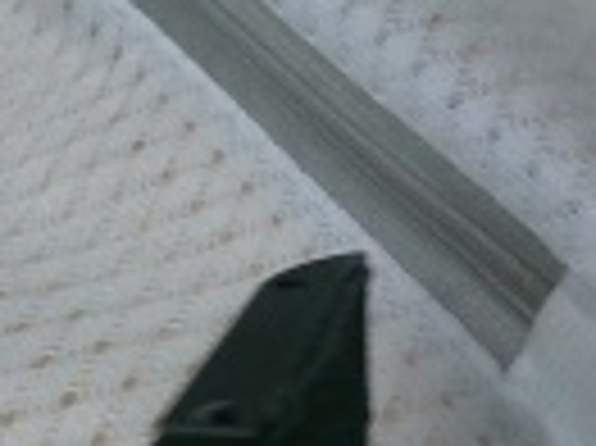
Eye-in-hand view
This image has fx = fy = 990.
In this image, the depth of the point at (11, 279) is roughly 144mm.
A straight line from the point at (116, 361) to the point at (384, 143) would be 45mm long.
Of the two, the point at (593, 15) and the point at (234, 420), the farther is the point at (593, 15).
